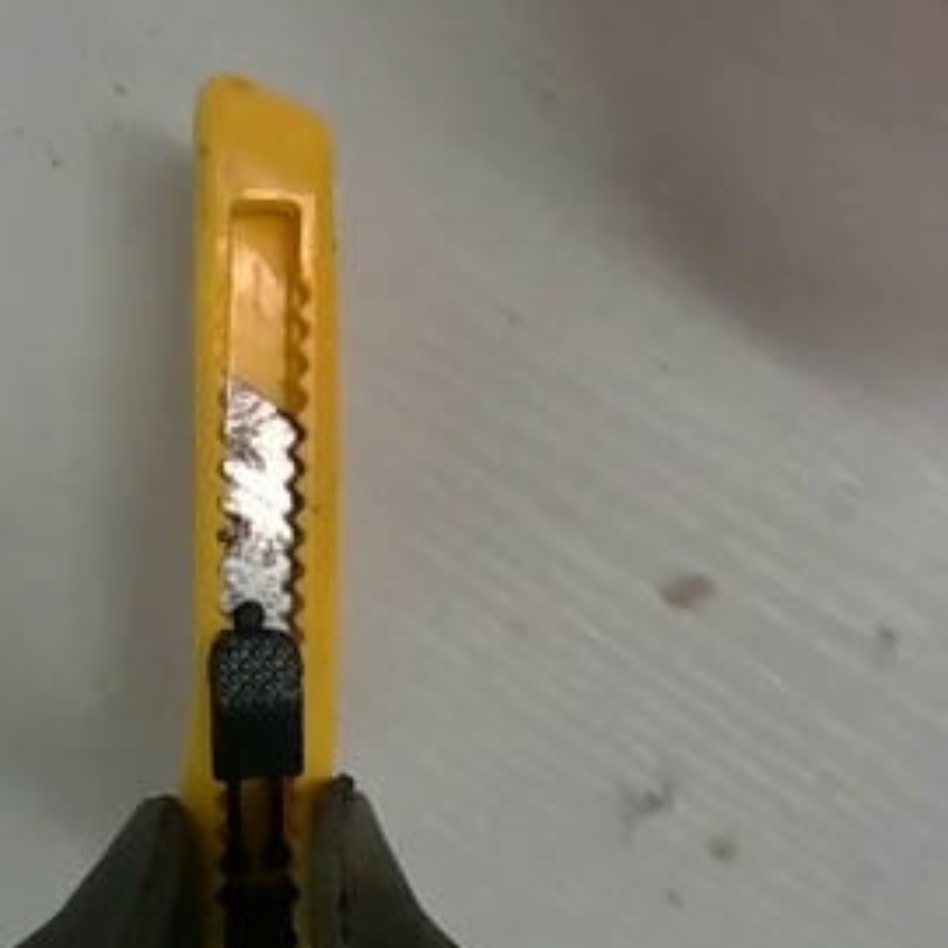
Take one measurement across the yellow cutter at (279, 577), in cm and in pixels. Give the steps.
Actual span: about 1.4 cm
Endpoints: (198, 576), (334, 579)
Span in pixels = sqrt((334 - 198)^2 + (579 - 576)^2) = 136 px
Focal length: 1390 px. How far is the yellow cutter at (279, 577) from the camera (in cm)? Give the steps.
Distance = focal length * actual span / span in pixels = 1390 * 1.4 / 136 = 14.3 cm
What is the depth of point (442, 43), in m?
0.154
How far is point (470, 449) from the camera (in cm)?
16.3
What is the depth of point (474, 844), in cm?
17.3
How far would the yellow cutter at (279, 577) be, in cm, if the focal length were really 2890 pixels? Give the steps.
Distance = focal length * actual span / span in pixels = 2890 * 1.4 / 136 = 29.7 cm
